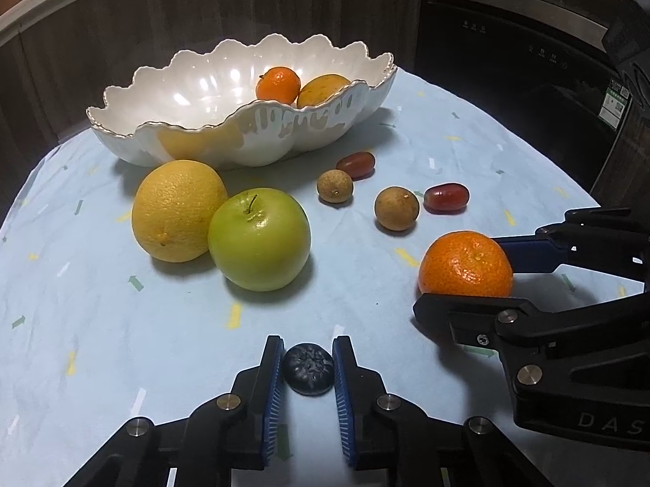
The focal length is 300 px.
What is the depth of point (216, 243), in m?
0.126
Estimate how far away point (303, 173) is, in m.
0.211
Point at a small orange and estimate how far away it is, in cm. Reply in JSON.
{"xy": [465, 264], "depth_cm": 11.5}
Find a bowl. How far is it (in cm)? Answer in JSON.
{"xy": [194, 108], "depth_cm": 29.4}
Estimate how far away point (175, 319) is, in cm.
13.9
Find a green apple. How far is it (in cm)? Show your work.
Pixel: (260, 233)
Endpoints: (208, 239), (310, 239)
Apparent span = 310 − 208 = 102 px
Actual span ≈ 4.5 cm
Distance = focal length × actual span / apparent span = 300 × 4.5 / 102 = 13.2 cm
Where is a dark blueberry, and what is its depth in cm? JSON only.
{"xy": [307, 364], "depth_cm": 11.0}
